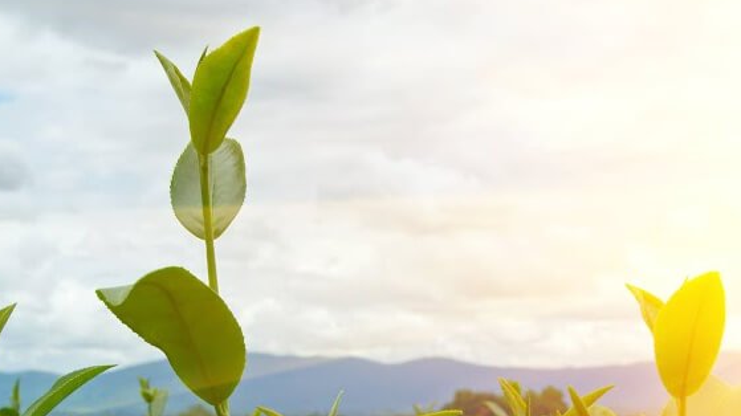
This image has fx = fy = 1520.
Distance from camera to the yellow leaf seen at 689,334: does it exceed 30 centimetres? Answer yes or no.
Answer: yes
Work out how far the tall tea sprout seen at 183,293 is from the camera's viewpoint.
Answer: 50.3 centimetres
How far away from the viewer does the backlit leaf seen at 184,329 sit?
Answer: 51.8 centimetres
What's the depth of point 195,220 in this frame?
Answer: 57.2 centimetres
From the yellow leaf seen at 689,334, how far is the tall tea sprout seen at 183,293?
Answer: 17.7 centimetres
What's the length of the vector from point 224,93 to the backlit leaf seen at 184,329?
Answer: 8.5 centimetres
